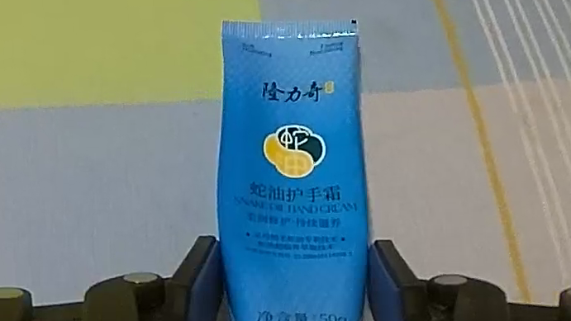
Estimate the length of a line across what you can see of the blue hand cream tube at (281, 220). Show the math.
Physical size ~ 3.8 cm
Edge pixels: (218, 221), (367, 220)
Apparent size = sqrt((367 - 218)**2 + (221 - 220)**2) = 149 px
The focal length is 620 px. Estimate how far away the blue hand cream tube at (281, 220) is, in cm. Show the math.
Depth = focal length * physical size / apparent size = 620 * 3.8 / 149 = 15.8 cm
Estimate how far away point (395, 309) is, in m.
0.113
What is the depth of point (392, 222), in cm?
18.8
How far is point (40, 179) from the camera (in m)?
0.184
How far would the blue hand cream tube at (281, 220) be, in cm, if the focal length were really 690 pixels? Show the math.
Depth = focal length * physical size / apparent size = 690 * 3.8 / 149 = 17.6 cm
